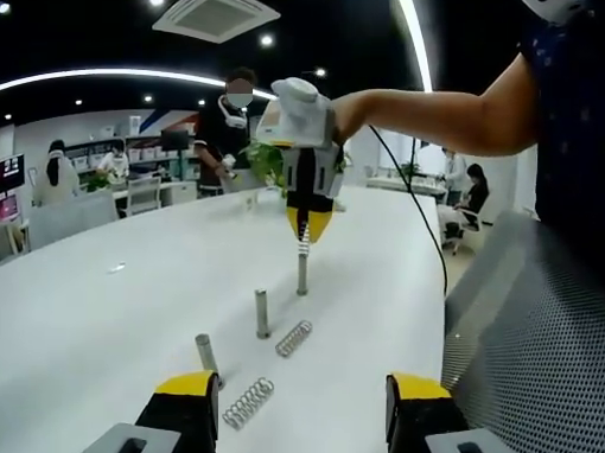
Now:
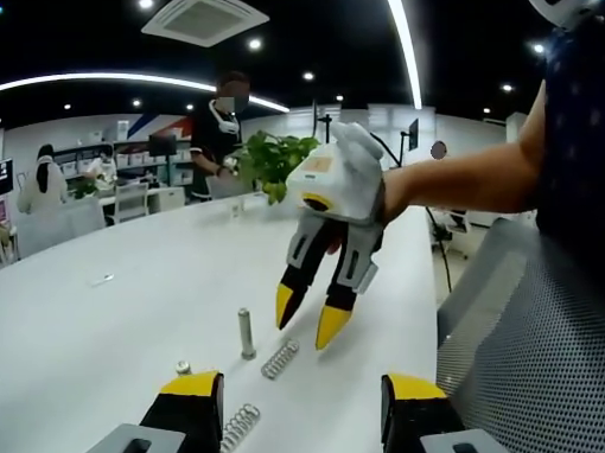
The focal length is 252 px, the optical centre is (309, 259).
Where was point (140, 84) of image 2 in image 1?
[151, 80]
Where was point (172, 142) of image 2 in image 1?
[184, 137]
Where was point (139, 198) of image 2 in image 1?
[151, 192]
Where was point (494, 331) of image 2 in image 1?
[497, 318]
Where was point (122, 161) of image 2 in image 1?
[134, 156]
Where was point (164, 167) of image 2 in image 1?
[176, 162]
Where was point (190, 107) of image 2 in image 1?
[202, 102]
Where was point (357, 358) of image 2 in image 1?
[366, 341]
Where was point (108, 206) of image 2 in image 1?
[120, 200]
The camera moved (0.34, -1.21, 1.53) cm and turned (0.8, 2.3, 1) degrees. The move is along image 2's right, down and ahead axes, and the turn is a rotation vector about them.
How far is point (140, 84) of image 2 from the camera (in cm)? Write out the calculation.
Same point in image 1: (151, 80)
Lens distortion: too large to triangulate
Estimated depth ≈ 288.3 cm
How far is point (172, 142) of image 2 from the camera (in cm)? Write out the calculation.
Same point in image 1: (184, 137)
Lens distortion: too large to triangulate
Estimated depth ≈ 313.3 cm
